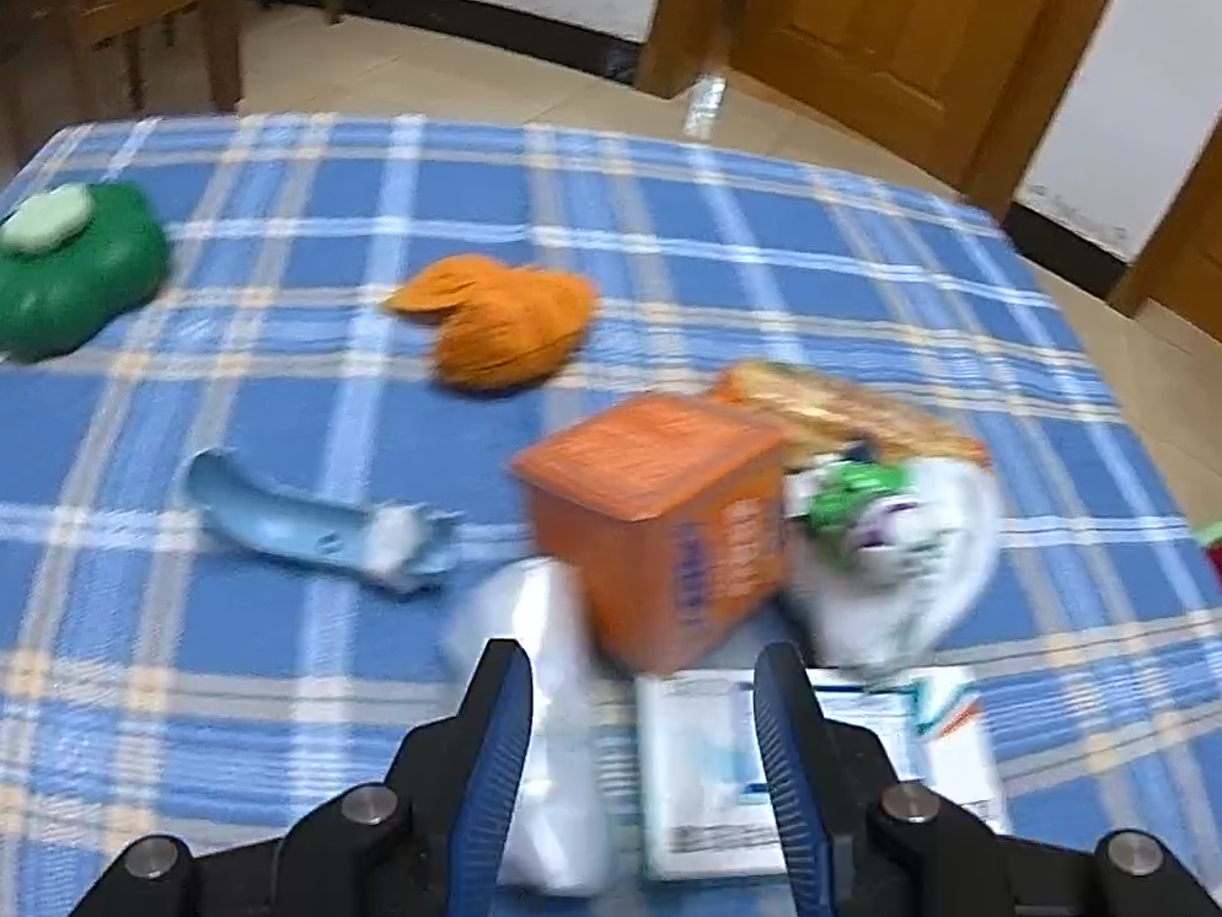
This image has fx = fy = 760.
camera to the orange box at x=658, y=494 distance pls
Around 15 centimetres.
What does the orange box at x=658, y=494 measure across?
Around 5 centimetres.
